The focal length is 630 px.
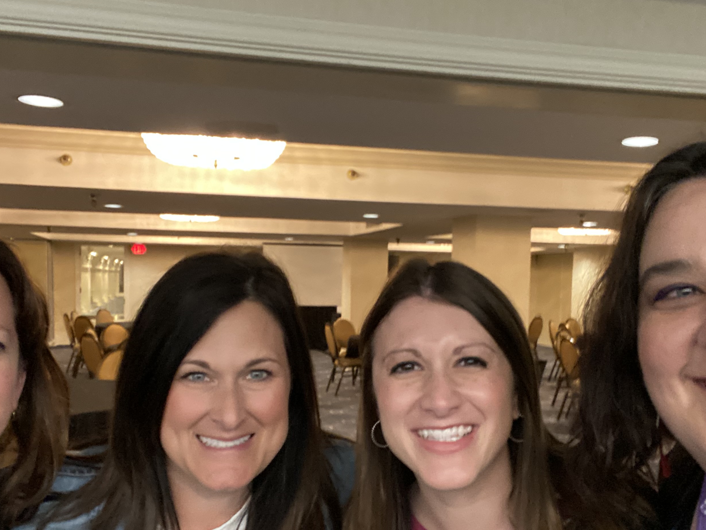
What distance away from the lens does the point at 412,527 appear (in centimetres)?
137

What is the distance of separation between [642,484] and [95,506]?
1191 mm

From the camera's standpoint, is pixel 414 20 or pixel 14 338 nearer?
pixel 14 338

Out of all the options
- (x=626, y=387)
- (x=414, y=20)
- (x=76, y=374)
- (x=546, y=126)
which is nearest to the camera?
(x=626, y=387)

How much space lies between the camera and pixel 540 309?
19927 mm

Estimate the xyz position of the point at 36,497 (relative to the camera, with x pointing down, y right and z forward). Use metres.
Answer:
(0.51, -0.70, 1.35)

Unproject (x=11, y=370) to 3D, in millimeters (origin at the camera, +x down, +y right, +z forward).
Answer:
(212, -682, 1252)

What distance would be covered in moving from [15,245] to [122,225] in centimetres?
934

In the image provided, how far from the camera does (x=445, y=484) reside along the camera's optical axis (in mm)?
1213

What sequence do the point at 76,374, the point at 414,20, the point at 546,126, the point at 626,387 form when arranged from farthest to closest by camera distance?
1. the point at 76,374
2. the point at 546,126
3. the point at 414,20
4. the point at 626,387

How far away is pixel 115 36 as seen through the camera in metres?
2.12

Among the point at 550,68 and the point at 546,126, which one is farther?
the point at 546,126

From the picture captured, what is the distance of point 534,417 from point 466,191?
5.25 meters

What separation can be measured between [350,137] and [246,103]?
0.92 meters

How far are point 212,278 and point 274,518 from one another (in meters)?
0.55

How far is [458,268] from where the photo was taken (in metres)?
1.35

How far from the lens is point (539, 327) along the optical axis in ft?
28.8

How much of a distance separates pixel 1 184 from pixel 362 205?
127 inches

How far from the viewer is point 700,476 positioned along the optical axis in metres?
1.22

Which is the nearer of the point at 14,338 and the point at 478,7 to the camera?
the point at 14,338

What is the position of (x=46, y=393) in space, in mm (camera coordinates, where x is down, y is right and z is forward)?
(302, -713, 1454)

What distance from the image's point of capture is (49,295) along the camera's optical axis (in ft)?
48.2

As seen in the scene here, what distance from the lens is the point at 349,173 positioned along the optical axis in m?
6.15
